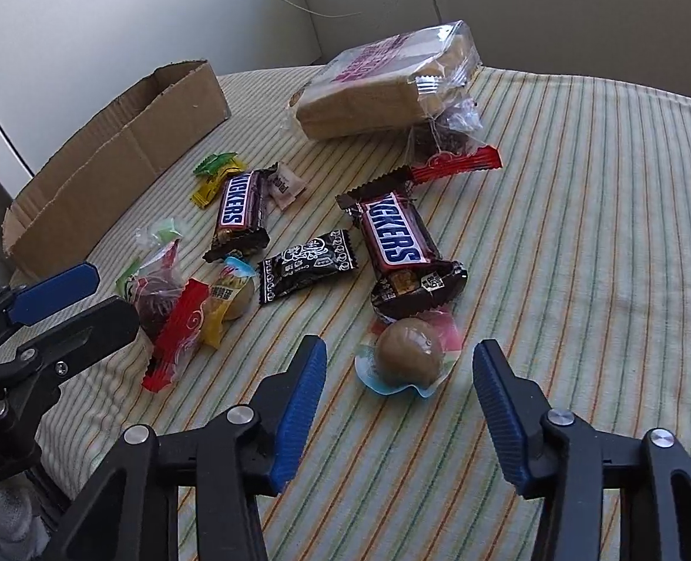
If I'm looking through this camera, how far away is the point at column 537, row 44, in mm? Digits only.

440

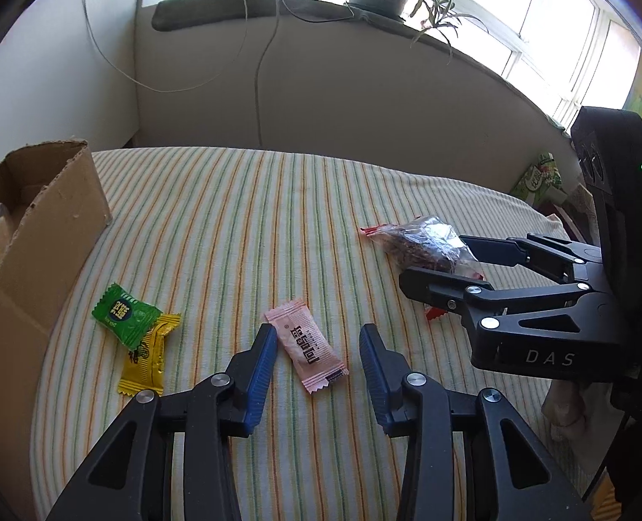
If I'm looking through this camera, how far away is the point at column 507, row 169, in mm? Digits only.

656

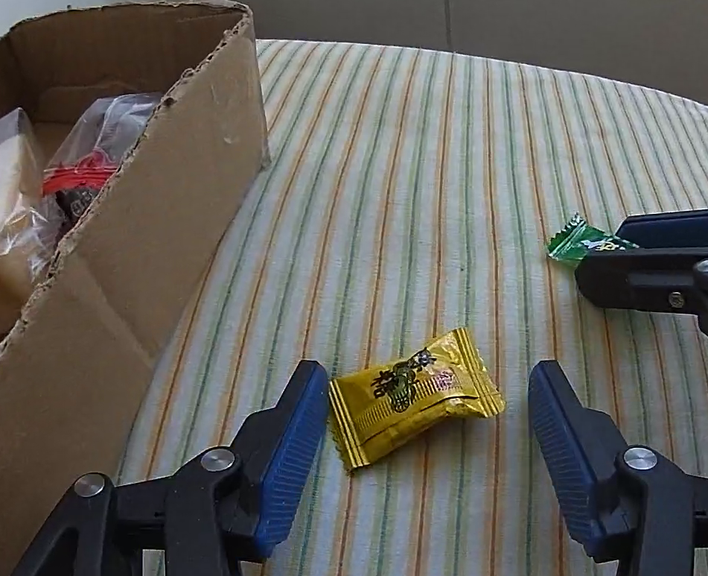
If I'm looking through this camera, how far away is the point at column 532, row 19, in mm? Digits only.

468

